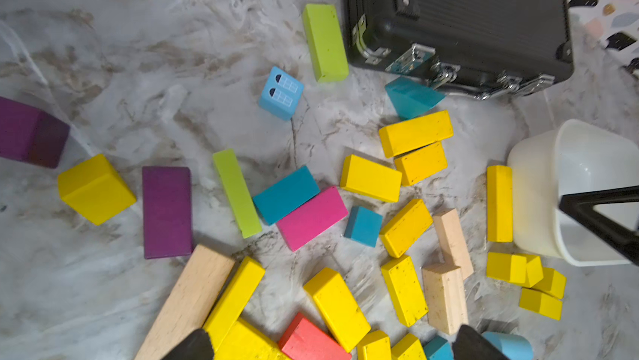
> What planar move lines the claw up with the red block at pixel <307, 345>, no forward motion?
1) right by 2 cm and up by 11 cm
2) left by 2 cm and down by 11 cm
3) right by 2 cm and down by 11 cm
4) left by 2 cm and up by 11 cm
2)
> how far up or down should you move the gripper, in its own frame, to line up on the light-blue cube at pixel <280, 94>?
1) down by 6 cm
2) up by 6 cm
2)
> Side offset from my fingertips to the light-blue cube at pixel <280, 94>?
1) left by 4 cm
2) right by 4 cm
1)
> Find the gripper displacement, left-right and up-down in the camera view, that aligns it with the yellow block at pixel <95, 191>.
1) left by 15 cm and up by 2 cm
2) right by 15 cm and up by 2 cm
1)
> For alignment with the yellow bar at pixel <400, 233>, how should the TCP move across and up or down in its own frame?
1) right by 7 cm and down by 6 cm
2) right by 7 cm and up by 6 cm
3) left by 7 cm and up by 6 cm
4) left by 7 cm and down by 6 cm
1)
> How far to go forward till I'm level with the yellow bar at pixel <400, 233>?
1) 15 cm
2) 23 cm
1)
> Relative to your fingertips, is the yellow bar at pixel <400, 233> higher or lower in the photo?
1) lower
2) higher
2)
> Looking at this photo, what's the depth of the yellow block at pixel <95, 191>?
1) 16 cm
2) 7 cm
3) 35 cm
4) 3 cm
1)
